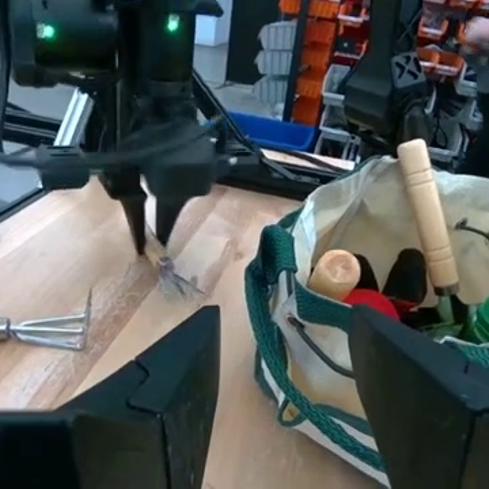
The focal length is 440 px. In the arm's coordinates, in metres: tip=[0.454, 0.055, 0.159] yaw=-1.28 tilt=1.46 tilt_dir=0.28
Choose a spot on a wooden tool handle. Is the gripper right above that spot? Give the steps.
Wooden tool handle: pixel (414, 160)
Going straight down, the gripper lands: below the picture
Gap right in the picture ≈ 0.092 m
Gap up in the picture ≈ 0.165 m
Picture right, in the arm's axes = (cos(yaw), sin(yaw)) = (cos(-1.28), sin(-1.28)) = (0.287, -0.958)
Picture up, in the arm's axes = (-sin(yaw), cos(yaw)) = (0.958, 0.287)
Move = gap right × picture right + gap up × picture up = 0.092 × (0.287, -0.958) + 0.165 × (0.958, 0.287) = (0.184, -0.041) m
Target = tip + move = (0.454, 0.055) + (0.184, -0.041) = (0.638, 0.014) m
Length of the move = √(0.184² + (-0.041)²) = 0.189 m
Lined up (within 0.02 m)? 0.189 ≥ 0.02, so no
